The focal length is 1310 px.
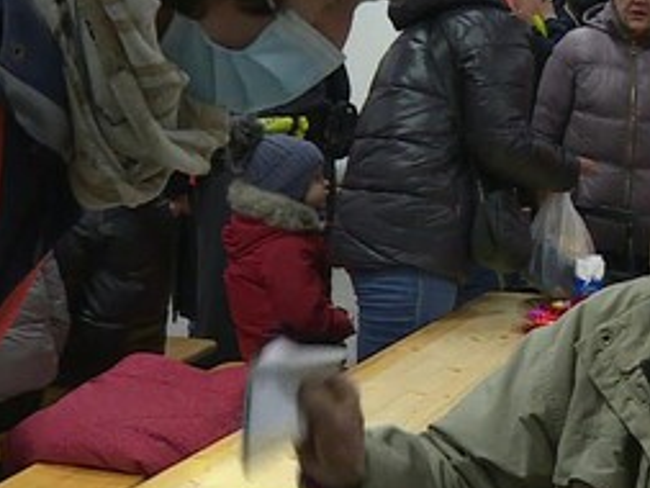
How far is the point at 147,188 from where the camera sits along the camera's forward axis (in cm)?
110

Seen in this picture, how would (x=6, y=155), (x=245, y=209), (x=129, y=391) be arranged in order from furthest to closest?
(x=245, y=209) → (x=129, y=391) → (x=6, y=155)

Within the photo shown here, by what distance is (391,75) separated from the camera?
365 centimetres

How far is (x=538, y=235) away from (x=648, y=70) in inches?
29.0

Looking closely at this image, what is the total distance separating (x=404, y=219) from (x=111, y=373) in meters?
0.88

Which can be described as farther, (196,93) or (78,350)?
(78,350)

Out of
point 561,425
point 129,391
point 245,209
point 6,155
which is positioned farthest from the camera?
point 245,209

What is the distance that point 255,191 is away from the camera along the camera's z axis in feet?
12.4

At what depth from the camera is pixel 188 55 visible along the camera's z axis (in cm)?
107

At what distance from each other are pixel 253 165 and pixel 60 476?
124 cm

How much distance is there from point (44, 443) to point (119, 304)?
1.06 metres

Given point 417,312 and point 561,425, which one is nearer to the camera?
point 561,425

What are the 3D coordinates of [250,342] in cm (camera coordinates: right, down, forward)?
(-21, 29, 381)

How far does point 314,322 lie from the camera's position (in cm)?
378

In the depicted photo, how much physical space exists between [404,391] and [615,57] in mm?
1813

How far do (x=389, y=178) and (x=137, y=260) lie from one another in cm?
88

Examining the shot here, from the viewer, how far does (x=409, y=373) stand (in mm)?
2965

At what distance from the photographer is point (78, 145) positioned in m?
1.01

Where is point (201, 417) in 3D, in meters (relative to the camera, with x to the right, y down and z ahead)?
(-0.29, 0.41, 3.12)

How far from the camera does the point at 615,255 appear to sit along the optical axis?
13.7ft

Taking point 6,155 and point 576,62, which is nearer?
point 6,155

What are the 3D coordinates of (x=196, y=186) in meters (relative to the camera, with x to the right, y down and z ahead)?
(-0.46, -0.21, 4.79)

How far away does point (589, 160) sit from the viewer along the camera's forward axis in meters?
4.19
